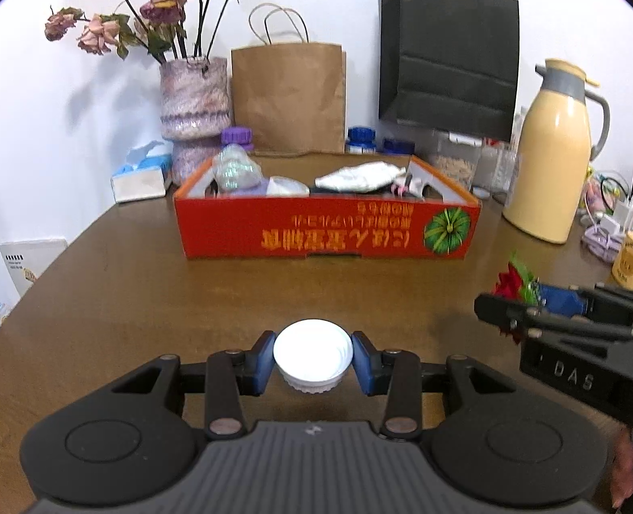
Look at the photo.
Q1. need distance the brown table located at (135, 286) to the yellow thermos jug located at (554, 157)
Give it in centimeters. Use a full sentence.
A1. Going straight from the brown table located at (135, 286) to the yellow thermos jug located at (554, 157) covers 58.7 cm.

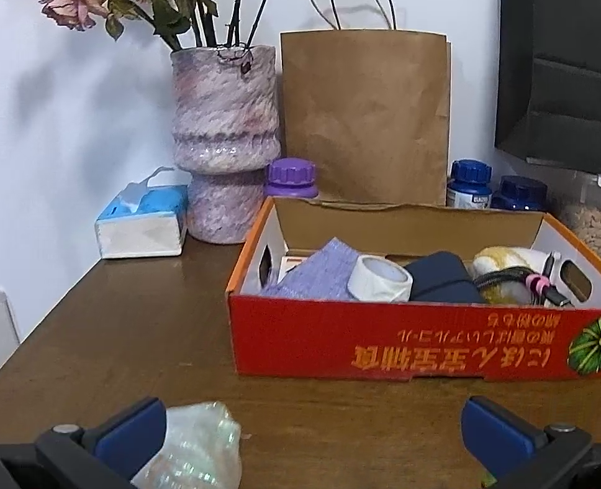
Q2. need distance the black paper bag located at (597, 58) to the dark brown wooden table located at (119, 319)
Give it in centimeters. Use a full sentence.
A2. Going straight from the black paper bag located at (597, 58) to the dark brown wooden table located at (119, 319) covers 60.3 cm.

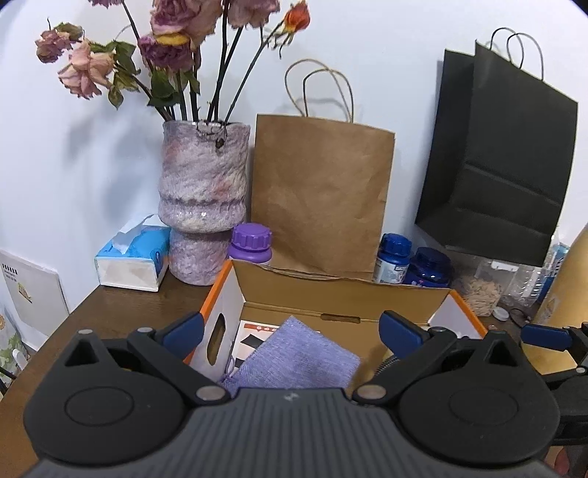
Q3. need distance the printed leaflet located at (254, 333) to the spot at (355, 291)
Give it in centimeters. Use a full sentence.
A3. Going straight from the printed leaflet located at (254, 333) to the spot at (355, 291) covers 14.8 cm.

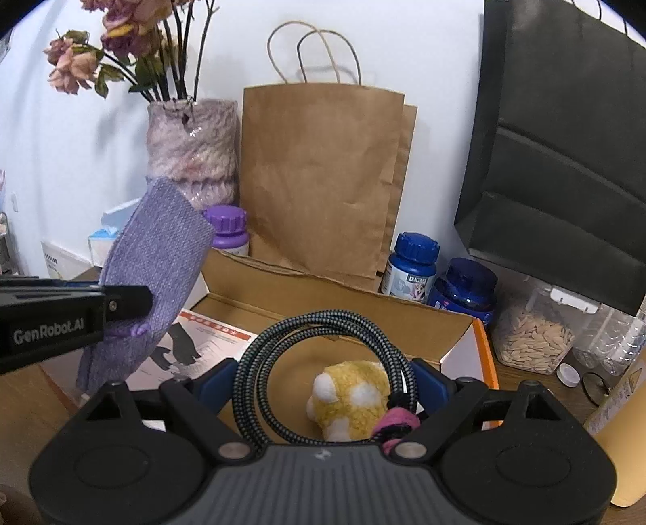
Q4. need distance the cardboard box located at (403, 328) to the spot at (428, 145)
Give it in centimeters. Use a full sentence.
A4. Going straight from the cardboard box located at (403, 328) to the spot at (428, 145) covers 22.8 cm.

